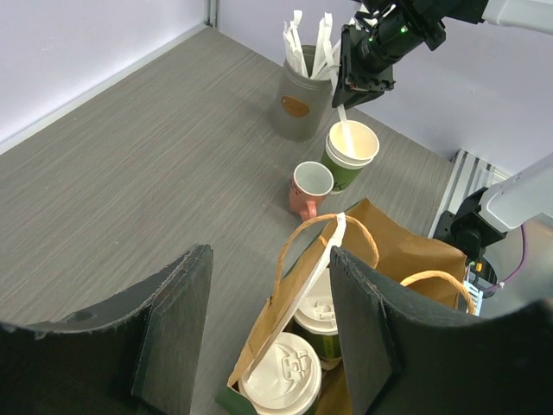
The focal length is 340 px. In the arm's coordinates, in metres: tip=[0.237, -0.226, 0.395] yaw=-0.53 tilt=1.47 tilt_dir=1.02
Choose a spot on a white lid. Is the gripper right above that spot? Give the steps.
White lid: pixel (282, 385)
Going straight down, the gripper lands at: (226, 375)
Gap right in the picture ~ 0.052 m
Gap up in the picture ~ -0.026 m
Picture right, in the arm's axes = (cos(yaw), sin(yaw)) = (cos(-0.53), sin(-0.53)) = (0.863, -0.506)
Picture up, in the arm's axes = (-sin(yaw), cos(yaw)) = (0.506, 0.863)
Move = gap right * picture right + gap up * picture up = 0.052 * (0.863, -0.506) + (-0.026) * (0.506, 0.863) = (0.032, -0.049) m
Target = tip + move = (0.237, -0.226) + (0.032, -0.049) = (0.269, -0.275) m
Length of the move = sqrt(0.032**2 + (-0.049)**2) = 0.059 m
Lined up (within 0.02 m)? 0.059 >= 0.02, so no
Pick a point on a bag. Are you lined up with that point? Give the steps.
Bag: pixel (403, 254)
Going straight down, the gripper lands at: (226, 375)
Gap right in the picture ~ 0.159 m
Gap up in the picture ~ 0.081 m
Picture right, in the arm's axes = (cos(yaw), sin(yaw)) = (cos(-0.53), sin(-0.53)) = (0.863, -0.506)
Picture up, in the arm's axes = (-sin(yaw), cos(yaw)) = (0.506, 0.863)
Move = gap right * picture right + gap up * picture up = 0.159 * (0.863, -0.506) + 0.081 * (0.506, 0.863) = (0.178, -0.011) m
Target = tip + move = (0.237, -0.226) + (0.178, -0.011) = (0.415, -0.237) m
Length of the move = sqrt(0.178**2 + (-0.011)**2) = 0.178 m
Lined up (within 0.02 m)? 0.178 >= 0.02, so no
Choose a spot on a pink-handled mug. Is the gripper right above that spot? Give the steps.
Pink-handled mug: pixel (312, 183)
Going straight down, the gripper lands at: (226, 375)
Gap right in the picture ~ 0.119 m
Gap up in the picture ~ 0.285 m
Picture right, in the arm's axes = (cos(yaw), sin(yaw)) = (cos(-0.53), sin(-0.53)) = (0.863, -0.506)
Picture up, in the arm's axes = (-sin(yaw), cos(yaw)) = (0.506, 0.863)
Move = gap right * picture right + gap up * picture up = 0.119 * (0.863, -0.506) + 0.285 * (0.506, 0.863) = (0.247, 0.186) m
Target = tip + move = (0.237, -0.226) + (0.247, 0.186) = (0.484, -0.040) m
Length of the move = sqrt(0.247**2 + 0.186**2) = 0.309 m
Lined up (within 0.02 m)? 0.309 >= 0.02, so no
